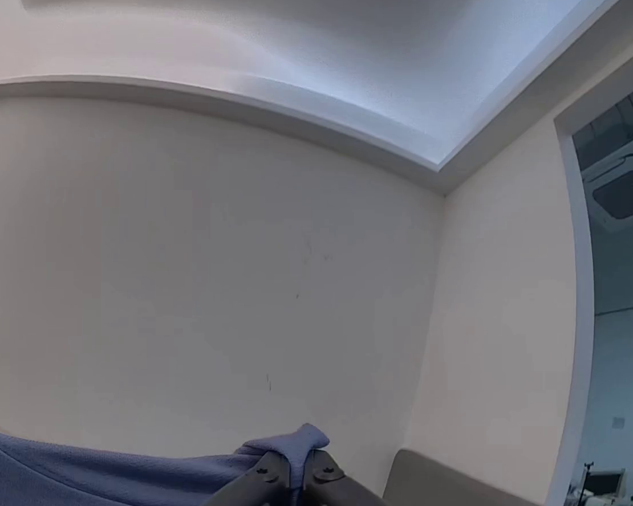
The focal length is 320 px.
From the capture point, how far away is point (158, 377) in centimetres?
115.9

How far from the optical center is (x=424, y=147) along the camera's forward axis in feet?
5.801

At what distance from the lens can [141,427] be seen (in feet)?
3.507

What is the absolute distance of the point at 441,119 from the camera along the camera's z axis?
5.767 ft

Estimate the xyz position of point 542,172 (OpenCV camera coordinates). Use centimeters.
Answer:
(86.5, -35.0, 105.1)

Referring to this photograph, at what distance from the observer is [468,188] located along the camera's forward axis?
1583 mm

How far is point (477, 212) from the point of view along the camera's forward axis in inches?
56.69

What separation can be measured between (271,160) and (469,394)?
1.391m

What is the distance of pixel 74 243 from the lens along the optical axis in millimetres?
1258

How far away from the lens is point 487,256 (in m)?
1.261

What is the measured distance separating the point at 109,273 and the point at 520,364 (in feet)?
5.431

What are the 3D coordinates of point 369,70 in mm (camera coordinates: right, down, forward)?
(291, -1009, 1605)

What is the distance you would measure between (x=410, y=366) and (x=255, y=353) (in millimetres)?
732

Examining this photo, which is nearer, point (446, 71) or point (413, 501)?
point (413, 501)

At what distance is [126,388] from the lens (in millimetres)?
1111

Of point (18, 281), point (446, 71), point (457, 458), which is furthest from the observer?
point (446, 71)

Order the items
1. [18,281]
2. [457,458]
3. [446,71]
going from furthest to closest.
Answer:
[446,71]
[18,281]
[457,458]

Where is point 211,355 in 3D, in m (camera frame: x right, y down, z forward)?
(-0.439, 0.417, 1.243)

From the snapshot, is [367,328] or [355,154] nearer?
[367,328]

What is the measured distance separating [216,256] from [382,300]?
0.791 meters

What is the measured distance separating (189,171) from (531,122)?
1576 mm

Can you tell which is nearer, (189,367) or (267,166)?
(189,367)

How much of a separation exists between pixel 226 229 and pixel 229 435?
905mm
